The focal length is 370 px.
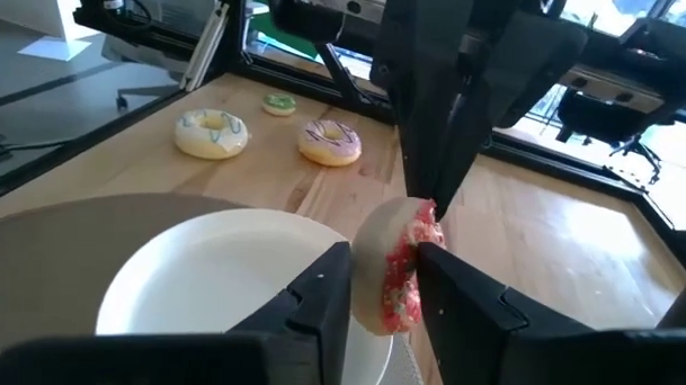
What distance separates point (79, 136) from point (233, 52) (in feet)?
0.966

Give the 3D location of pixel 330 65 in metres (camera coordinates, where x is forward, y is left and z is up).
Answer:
(0.590, 0.019, 0.205)

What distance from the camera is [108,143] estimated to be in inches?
15.71

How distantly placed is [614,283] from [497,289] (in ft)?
1.441

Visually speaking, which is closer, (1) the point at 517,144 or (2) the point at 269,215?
(2) the point at 269,215

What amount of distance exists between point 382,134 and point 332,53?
0.153 metres

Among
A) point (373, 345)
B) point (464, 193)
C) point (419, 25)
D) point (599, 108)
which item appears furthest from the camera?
point (464, 193)

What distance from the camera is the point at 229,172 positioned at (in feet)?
1.330

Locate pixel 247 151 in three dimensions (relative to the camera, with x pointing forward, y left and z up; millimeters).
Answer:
(449, 116, 50)

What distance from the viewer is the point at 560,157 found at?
626 millimetres

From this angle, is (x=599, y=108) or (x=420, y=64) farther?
(x=599, y=108)

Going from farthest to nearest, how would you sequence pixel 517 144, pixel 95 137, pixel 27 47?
1. pixel 27 47
2. pixel 517 144
3. pixel 95 137

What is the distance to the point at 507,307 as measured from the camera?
0.212 ft

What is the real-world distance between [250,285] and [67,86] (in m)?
2.265

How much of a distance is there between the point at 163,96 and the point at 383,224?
1.647 ft

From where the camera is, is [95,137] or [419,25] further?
[95,137]

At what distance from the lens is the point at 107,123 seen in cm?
42.9

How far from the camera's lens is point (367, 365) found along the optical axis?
0.244 meters

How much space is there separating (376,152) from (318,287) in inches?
18.01

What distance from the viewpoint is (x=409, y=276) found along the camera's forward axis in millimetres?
106

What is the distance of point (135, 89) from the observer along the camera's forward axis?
2086mm

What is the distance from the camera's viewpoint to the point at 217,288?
0.922 feet

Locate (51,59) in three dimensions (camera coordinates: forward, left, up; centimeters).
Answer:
(215.8, 169.3, 77.5)
